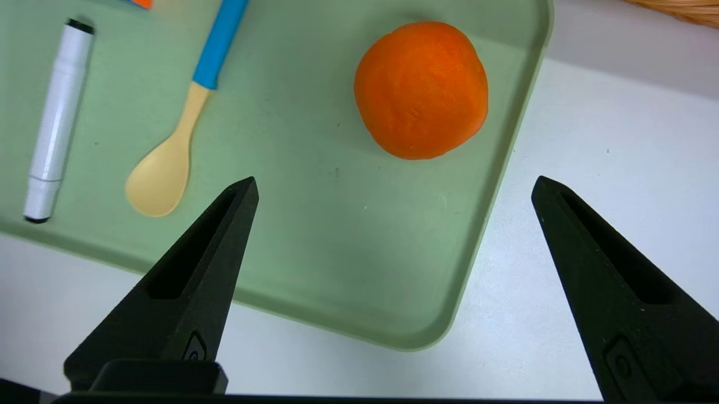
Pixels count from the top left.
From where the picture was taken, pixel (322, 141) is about 10.2 in away.
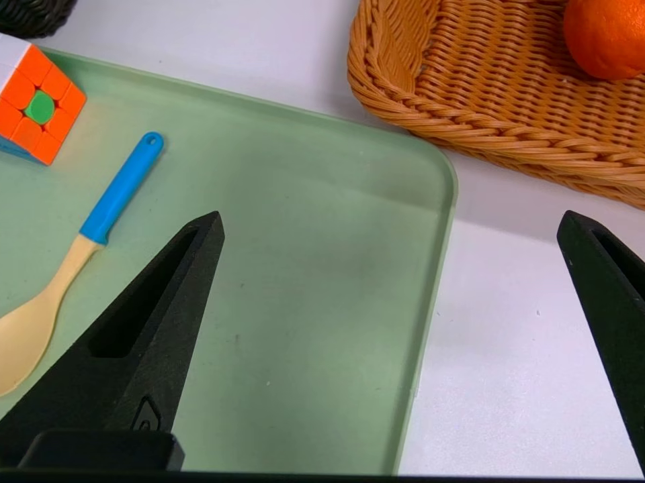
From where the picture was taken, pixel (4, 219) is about 11.5 in away.
